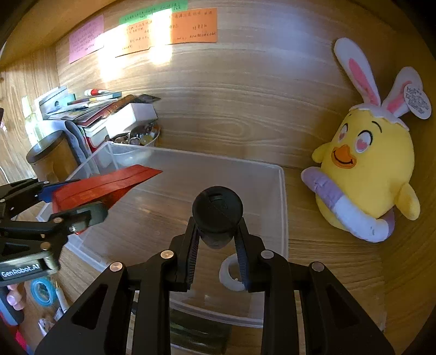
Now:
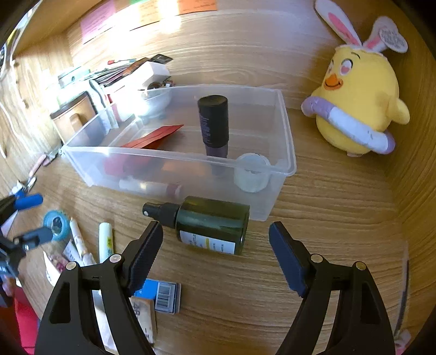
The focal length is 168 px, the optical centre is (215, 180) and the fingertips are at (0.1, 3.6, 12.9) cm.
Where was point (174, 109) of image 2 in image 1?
[158, 163]
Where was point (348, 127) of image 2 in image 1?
[352, 224]
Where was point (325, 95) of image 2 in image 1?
[332, 172]
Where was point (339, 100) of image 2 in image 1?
[348, 184]
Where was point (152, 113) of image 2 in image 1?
[133, 163]
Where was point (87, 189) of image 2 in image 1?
[69, 253]
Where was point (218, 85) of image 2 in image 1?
[210, 155]
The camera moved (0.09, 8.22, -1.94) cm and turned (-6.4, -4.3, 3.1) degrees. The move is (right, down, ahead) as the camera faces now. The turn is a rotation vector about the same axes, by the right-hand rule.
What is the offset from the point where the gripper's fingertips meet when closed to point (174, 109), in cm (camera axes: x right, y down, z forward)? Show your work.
In image 1: (158, 163)
Lens distortion: too large to triangulate
Depth by eye ≈ 25.5 cm
Right of the camera ≈ -6.7 cm
Down from the camera ≈ -11.8 cm
Offset = (right, down, depth) - fingertips = (-6.7, -11.8, 25.5) - (0.1, 3.6, 12.9) = (-6.8, -15.4, 12.6) cm
Between the fingers? no
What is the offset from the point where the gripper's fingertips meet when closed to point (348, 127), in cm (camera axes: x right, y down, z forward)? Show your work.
In image 1: (352, 224)
Lens distortion: too large to triangulate
Depth by eye ≈ 14.0 cm
Right of the camera ≈ 15.2 cm
Down from the camera ≈ -6.0 cm
Offset = (right, down, depth) - fingertips = (15.2, -6.0, 14.0) - (0.1, 3.6, 12.9) = (15.1, -9.6, 1.1) cm
Between the fingers? no
